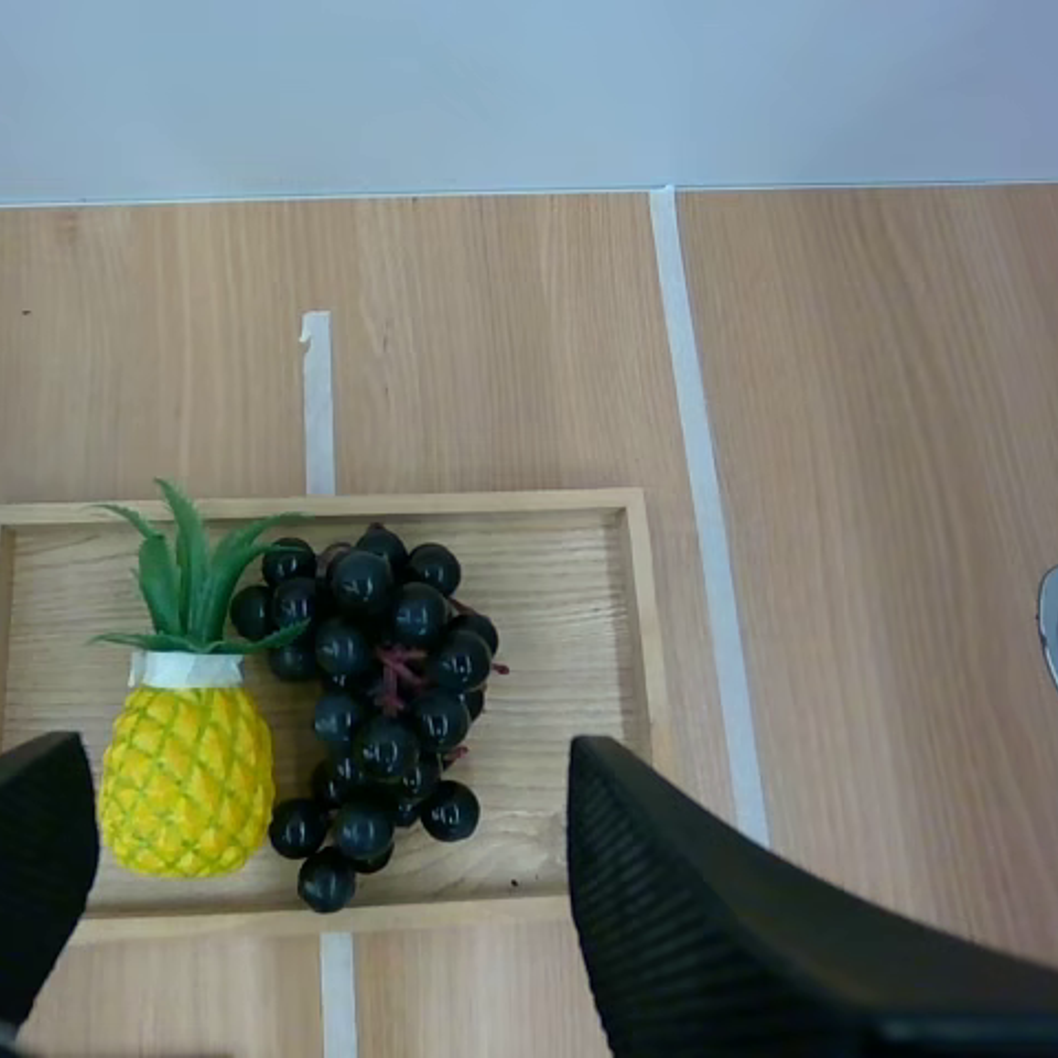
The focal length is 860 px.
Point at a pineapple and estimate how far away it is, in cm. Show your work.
Location: (188, 765)
Endpoints: (184, 877), (207, 536)
Apparent size = sqrt((207 - 184)^2 + (877 - 536)^2) = 342 px
Physical size: about 11.2 cm
Distance = focal length * physical size / apparent size = 860 * 11.2 / 342 = 28.2 cm
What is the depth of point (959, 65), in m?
0.335
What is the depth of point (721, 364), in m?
0.382
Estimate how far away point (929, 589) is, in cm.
36.1
